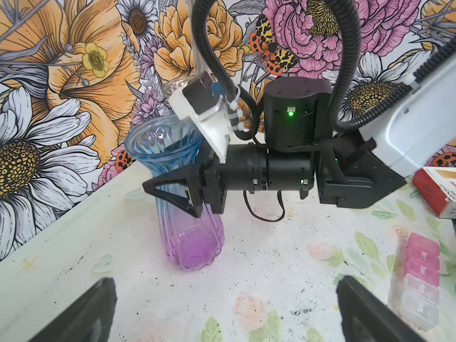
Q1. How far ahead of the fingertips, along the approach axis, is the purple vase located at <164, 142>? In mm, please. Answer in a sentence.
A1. Along the gripper's pointing direction, the purple vase located at <164, 142> lies ahead of the fingertips by 242 mm.

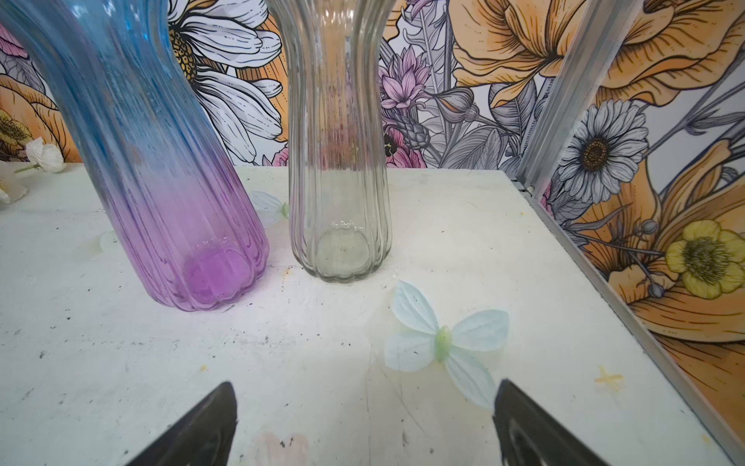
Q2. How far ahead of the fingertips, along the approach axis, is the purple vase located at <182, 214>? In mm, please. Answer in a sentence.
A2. Along the gripper's pointing direction, the purple vase located at <182, 214> lies ahead of the fingertips by 112 mm.

